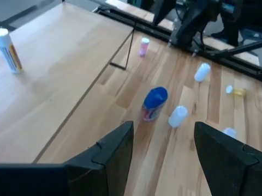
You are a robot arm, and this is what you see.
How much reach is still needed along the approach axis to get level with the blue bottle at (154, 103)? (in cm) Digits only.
28.9
